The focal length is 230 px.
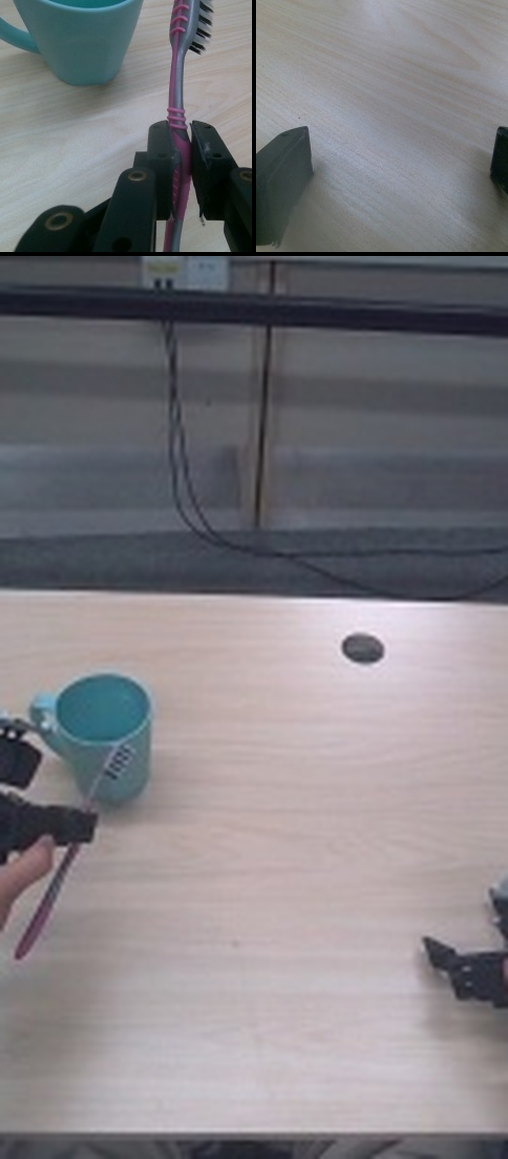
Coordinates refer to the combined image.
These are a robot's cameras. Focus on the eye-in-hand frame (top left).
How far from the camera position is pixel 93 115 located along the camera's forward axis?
214mm

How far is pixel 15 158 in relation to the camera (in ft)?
0.637

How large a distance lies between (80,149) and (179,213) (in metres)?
0.121

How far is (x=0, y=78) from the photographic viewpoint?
0.215m

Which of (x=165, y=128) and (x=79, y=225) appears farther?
(x=165, y=128)

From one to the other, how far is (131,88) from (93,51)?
2.83 inches

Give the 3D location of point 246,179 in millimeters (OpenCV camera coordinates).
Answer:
(37, 17, 66)

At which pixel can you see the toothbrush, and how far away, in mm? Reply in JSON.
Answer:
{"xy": [178, 99], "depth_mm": 103}

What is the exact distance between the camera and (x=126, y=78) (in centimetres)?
23.1

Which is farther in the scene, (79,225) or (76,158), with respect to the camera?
(76,158)

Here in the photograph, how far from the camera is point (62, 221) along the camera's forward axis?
62 millimetres

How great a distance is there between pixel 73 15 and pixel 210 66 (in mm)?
175

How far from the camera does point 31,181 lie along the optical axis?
0.190 m

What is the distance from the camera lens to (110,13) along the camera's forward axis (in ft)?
0.429

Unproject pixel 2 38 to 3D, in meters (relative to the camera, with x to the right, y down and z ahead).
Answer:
(-0.093, -0.067, 0.189)

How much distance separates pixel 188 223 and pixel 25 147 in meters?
0.152

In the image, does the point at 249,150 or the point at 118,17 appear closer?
the point at 118,17

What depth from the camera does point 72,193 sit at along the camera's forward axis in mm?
191
